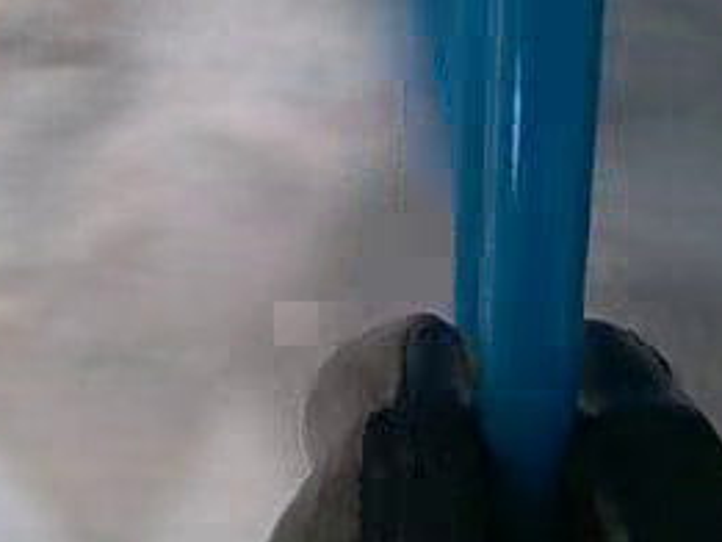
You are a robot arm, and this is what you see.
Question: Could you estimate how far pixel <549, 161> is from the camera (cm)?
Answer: 7.1 cm

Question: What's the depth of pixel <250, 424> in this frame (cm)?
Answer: 72.1 cm

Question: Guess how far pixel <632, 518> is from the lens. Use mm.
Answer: 65 mm

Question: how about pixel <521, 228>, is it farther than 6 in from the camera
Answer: no

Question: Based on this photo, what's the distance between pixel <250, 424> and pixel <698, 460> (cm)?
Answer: 66.4 cm

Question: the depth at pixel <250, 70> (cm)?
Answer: 80.8 cm

